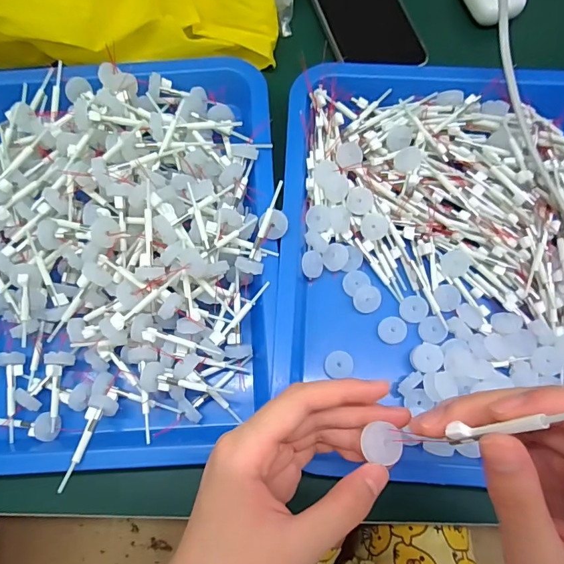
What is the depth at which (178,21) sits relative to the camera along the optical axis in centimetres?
39.7

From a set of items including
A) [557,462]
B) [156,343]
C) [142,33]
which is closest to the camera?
[557,462]

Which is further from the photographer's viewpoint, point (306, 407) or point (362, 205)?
point (362, 205)

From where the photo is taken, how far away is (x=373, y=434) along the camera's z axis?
19.5 cm

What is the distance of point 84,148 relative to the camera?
1.068 feet

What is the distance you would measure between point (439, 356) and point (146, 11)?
14.74 inches

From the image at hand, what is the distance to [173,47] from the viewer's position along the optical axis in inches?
15.75

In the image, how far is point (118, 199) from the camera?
0.303 m

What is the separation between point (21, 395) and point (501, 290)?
0.373 m

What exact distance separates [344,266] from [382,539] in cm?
34.8

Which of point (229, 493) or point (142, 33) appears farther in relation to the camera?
point (142, 33)

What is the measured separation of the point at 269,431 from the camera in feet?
0.613

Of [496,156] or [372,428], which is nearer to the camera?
[372,428]

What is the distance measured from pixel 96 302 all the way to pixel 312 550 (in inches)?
9.32

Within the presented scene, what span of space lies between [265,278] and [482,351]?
0.555 feet

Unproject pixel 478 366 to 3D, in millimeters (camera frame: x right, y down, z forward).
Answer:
(142, 63, 305)

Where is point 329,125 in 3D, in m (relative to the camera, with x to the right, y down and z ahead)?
(0.038, -0.125, 0.364)

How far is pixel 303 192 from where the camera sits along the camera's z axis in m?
0.344

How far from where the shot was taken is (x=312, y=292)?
338 millimetres

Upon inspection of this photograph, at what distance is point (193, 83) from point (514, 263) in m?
0.305

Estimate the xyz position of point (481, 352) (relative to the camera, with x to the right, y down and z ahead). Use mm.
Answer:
(147, 55, 312)

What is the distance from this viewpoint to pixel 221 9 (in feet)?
1.300

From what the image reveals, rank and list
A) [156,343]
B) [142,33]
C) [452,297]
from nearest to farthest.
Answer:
[156,343] → [452,297] → [142,33]
